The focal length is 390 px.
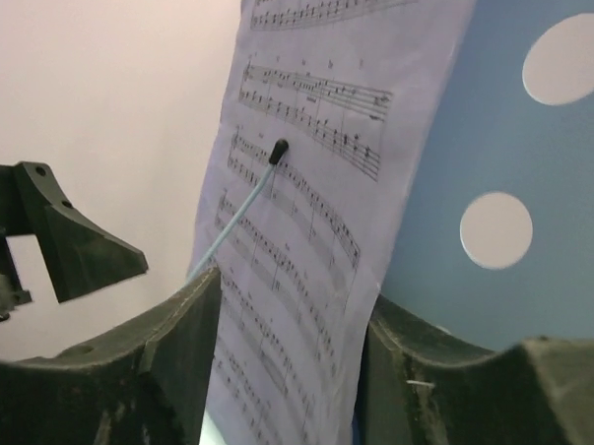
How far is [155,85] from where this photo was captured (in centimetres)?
59.7

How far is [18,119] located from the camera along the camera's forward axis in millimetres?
555

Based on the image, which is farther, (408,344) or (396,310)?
(396,310)

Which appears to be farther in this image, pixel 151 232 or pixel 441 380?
pixel 151 232

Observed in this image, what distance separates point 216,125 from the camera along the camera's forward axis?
2.130 feet

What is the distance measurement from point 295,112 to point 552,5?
0.105 metres

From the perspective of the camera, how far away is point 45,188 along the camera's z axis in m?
0.260

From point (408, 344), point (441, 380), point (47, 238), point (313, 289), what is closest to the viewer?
point (441, 380)

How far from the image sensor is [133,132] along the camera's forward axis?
610mm

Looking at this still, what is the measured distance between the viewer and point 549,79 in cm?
8.4

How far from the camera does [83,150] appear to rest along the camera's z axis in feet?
1.957

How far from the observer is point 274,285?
0.603 ft

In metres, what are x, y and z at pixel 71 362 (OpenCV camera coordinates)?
(-0.037, 0.023, 0.062)

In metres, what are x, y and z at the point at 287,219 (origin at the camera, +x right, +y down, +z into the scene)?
(-0.004, -0.002, 0.176)

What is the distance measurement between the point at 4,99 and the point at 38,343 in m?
0.426

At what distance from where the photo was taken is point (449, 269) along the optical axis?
10.4cm

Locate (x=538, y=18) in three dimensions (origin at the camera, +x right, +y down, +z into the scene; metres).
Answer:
(0.055, -0.046, 0.087)

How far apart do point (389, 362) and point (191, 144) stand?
24.79 inches

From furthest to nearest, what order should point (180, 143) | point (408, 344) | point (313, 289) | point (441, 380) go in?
point (180, 143) > point (313, 289) > point (408, 344) > point (441, 380)

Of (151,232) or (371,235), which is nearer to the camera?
(371,235)

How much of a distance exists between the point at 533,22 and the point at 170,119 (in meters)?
0.605

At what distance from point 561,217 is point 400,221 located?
38 millimetres

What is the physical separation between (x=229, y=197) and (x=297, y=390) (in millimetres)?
122
